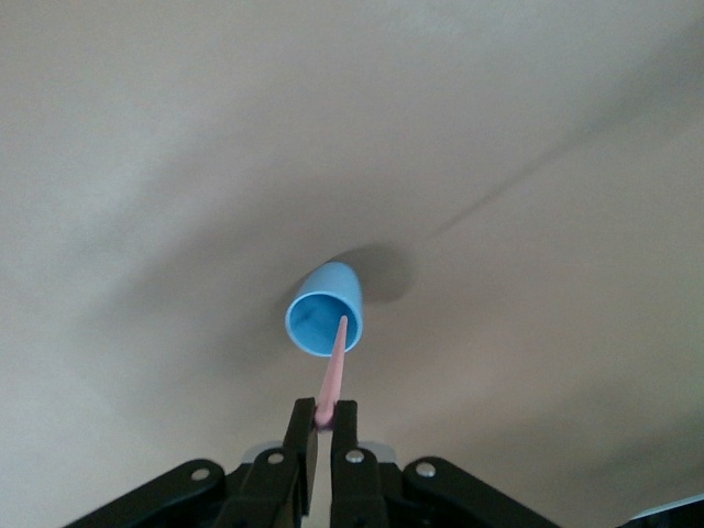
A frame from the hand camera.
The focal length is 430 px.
Tell me if pixel (227,376) is nearer to the camera than 30 cm.
=> No.
Tell me if pixel (325,391) is nearer to the camera than 9 cm.
=> No.
Tell me if pixel (87,349) is nearer to the camera than 80 cm.
=> Yes.
